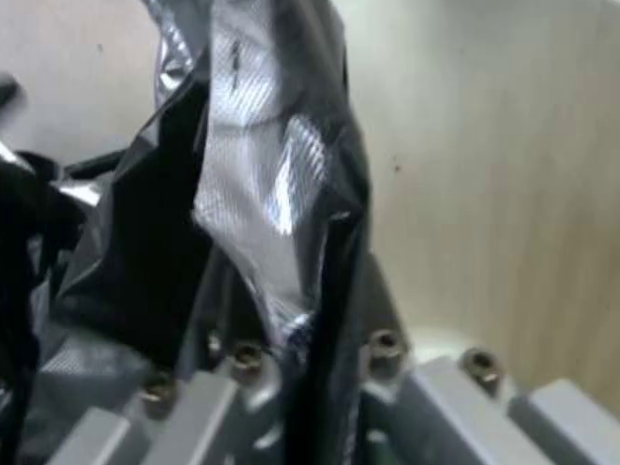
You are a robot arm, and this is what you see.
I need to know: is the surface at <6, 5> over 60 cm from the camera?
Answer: no
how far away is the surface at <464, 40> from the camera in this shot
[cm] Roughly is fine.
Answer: approximately 22 cm
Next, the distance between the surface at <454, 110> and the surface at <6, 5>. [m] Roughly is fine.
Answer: approximately 0.45 m
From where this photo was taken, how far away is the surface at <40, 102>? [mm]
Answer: approximately 518 mm
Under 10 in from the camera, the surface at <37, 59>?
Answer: no
